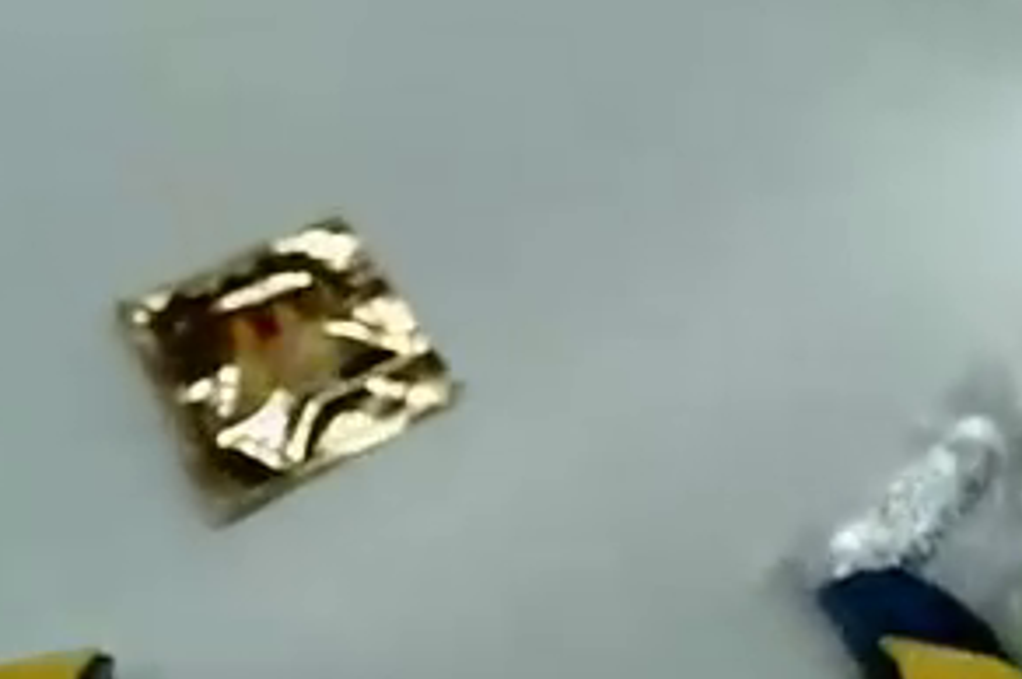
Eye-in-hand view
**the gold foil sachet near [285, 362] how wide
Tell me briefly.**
6.1 cm, roughly.

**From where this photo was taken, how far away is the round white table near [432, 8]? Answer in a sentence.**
Its depth is about 26.1 cm.

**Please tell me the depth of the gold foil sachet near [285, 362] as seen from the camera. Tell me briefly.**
About 16.5 cm from the camera.

